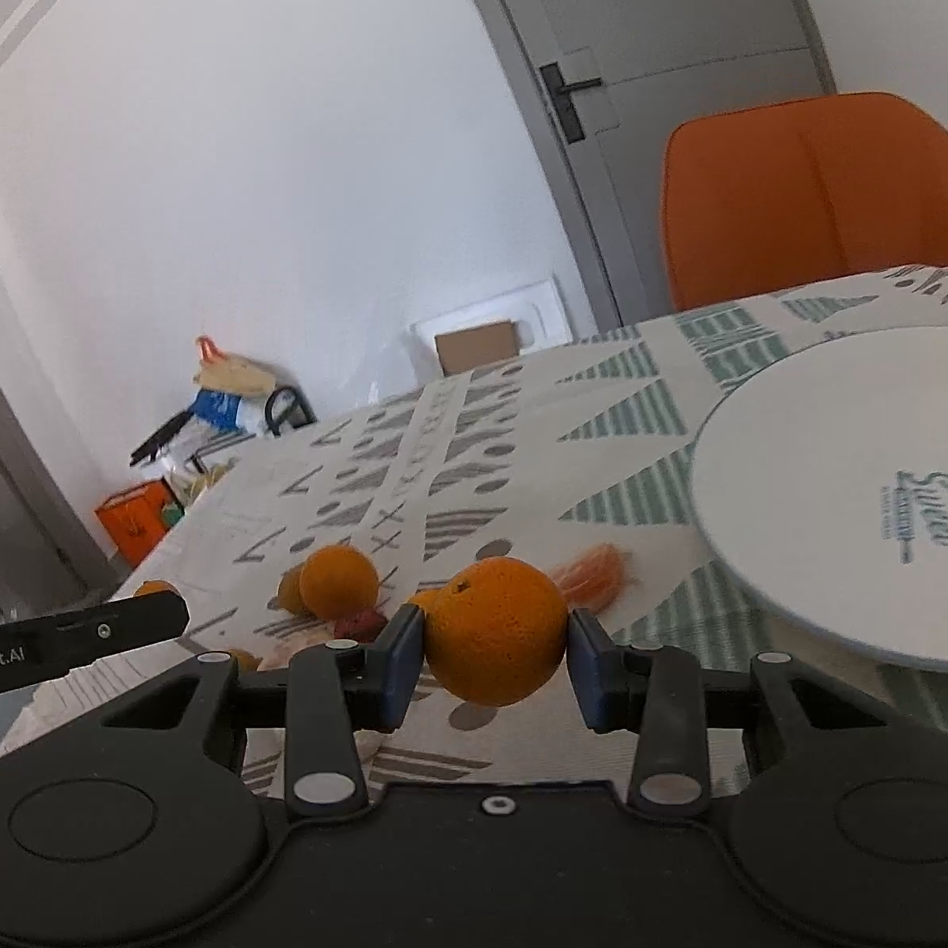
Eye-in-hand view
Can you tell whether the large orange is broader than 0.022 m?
Yes
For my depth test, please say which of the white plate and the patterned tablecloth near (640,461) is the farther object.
patterned tablecloth
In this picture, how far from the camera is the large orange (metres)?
0.117
